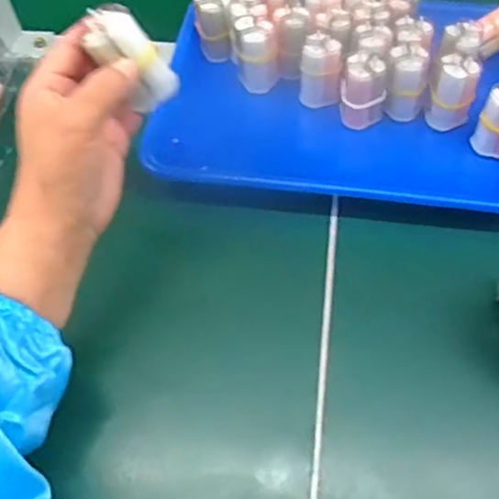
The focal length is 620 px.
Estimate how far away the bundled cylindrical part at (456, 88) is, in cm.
53.1
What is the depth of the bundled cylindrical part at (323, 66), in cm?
54.8
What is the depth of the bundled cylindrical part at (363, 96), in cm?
53.4
